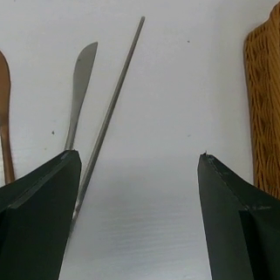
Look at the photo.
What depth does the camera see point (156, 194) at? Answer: Approx. 317mm
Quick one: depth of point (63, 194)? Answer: Approx. 128mm
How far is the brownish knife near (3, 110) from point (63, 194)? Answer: Approx. 176mm
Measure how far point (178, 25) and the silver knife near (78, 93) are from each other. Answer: Approx. 129mm
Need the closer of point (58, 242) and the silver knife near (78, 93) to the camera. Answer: Point (58, 242)
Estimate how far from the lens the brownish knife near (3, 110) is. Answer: Approx. 277mm
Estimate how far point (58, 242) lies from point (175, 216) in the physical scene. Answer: Approx. 210mm
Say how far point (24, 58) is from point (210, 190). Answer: Approx. 228mm
